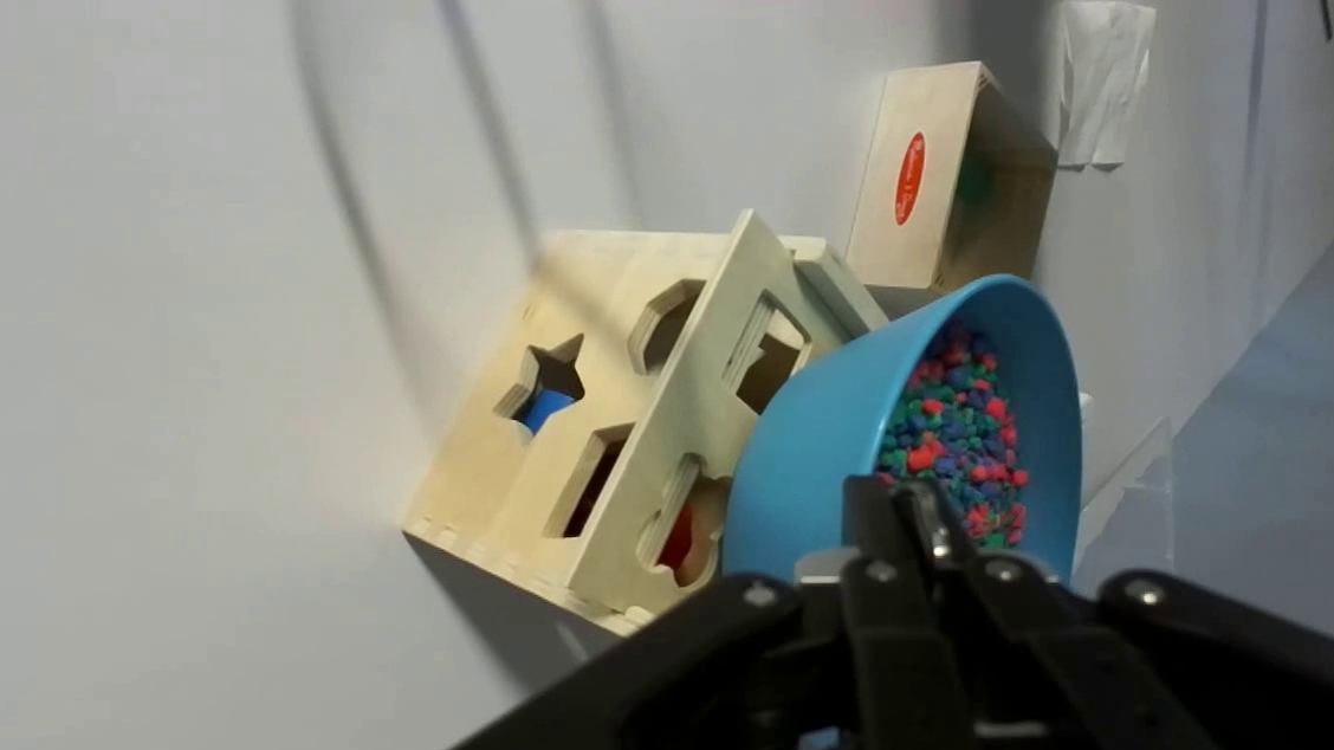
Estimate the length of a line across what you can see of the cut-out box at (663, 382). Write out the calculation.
Actual size ≈ 13.3 cm
Endpoints: (550, 600), (751, 214)
Apparent size = sqrt((751 - 550)^2 + (600 - 214)^2) = 435 px
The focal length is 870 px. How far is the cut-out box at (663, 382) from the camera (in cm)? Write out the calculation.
Distance from the camera = focal length * actual size / apparent size = 870 * 13.3 / 435 = 26.6 cm
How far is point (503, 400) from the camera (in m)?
0.333
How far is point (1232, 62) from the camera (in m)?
1.033
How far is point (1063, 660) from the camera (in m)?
0.098
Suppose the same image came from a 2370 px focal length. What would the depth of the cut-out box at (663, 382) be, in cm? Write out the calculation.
Distance from the camera = focal length * actual size / apparent size = 2370 * 13.3 / 435 = 72.5 cm
